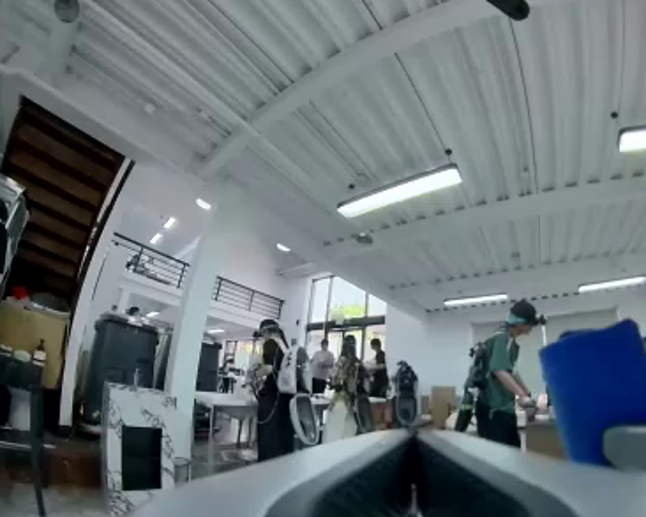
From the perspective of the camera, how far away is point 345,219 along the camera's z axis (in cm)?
325.5

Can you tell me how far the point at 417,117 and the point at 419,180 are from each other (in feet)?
1.632

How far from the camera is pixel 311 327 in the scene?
4.864 meters

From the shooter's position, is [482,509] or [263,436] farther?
[263,436]

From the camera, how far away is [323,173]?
8.707 feet

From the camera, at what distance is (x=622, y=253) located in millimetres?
2469

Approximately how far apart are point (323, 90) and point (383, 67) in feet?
1.386

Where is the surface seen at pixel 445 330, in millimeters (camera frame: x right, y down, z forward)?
(2216, 1321, 4389)

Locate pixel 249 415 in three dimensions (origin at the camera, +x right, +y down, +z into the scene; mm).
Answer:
(-745, 1400, 2266)

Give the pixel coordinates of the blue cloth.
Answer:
[606,389]

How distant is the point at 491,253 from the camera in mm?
3290

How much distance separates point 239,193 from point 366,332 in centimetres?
307.0

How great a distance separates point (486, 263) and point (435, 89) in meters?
2.895

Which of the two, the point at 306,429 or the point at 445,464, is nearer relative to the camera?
the point at 445,464

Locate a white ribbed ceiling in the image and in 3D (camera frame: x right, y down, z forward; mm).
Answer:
(364, 59), at (177, -1227, 1480)

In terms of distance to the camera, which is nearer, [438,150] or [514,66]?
[514,66]

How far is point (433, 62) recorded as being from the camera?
1489mm

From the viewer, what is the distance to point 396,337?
15.387 ft

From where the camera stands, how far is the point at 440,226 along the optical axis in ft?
9.211
